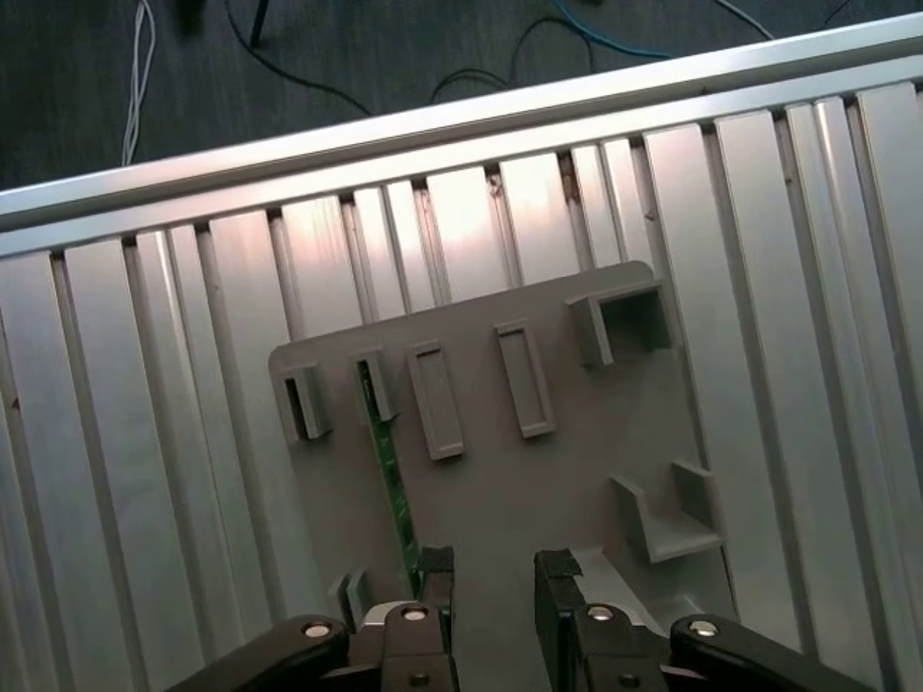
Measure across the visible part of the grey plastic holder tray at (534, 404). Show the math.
Real size ≈ 20.5 cm
Opposite edges: (314, 541), (695, 448)
Apparent size = sqrt((695 - 314)^2 + (541 - 448)^2) = 392 px
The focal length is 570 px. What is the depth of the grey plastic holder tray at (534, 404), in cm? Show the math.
Depth = focal length * real size / apparent size = 570 * 20.5 / 392 = 29.8 cm
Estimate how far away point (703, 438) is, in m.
0.30
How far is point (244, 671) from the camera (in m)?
0.09
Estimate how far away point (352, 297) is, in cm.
30.6
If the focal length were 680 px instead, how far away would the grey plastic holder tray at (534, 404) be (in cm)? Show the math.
Depth = focal length * real size / apparent size = 680 * 20.5 / 392 = 35.6 cm
